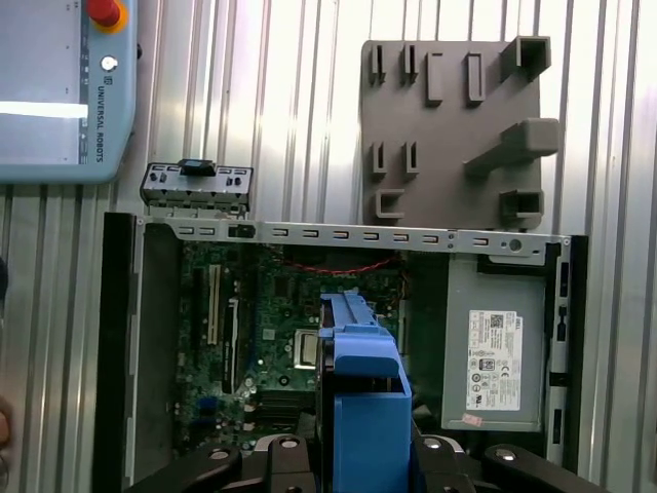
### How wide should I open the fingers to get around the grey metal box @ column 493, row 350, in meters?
0.078 meters

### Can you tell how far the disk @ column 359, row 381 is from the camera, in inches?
Depth: 4.3 inches.

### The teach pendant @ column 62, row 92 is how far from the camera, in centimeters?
Roughly 42.9 centimeters.

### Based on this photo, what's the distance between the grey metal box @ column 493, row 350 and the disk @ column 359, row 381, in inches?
My estimate is 9.5 inches.

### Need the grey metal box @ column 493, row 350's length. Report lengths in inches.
About 4.8 inches, I think.

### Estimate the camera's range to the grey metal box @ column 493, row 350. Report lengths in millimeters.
The depth is 315 millimeters.

